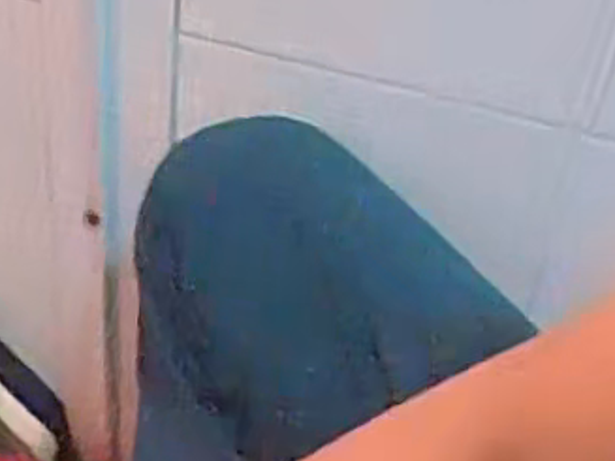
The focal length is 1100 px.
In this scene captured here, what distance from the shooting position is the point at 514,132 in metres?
0.537

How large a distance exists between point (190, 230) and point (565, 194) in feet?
0.609

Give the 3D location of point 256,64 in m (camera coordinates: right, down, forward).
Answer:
(-0.026, -0.083, 0.553)

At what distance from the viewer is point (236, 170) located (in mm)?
518

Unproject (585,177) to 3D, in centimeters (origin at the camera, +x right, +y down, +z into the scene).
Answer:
(13.6, -2.6, 54.3)

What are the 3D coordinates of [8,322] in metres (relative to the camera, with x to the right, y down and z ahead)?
(-0.214, 0.066, 0.780)

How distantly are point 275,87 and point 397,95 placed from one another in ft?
0.203

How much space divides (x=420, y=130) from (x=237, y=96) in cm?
9.6

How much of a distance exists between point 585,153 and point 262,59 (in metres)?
0.164

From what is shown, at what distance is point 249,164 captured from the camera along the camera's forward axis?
518 millimetres

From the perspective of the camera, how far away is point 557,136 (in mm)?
534

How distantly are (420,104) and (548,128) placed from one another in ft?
0.206

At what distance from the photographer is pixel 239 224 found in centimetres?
52.8

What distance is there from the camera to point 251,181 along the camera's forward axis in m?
0.518

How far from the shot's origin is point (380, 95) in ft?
1.793

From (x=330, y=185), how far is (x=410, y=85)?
0.067 m

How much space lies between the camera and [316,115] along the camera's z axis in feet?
1.839

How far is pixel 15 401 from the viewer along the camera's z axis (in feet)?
2.448

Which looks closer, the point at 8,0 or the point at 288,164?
the point at 288,164
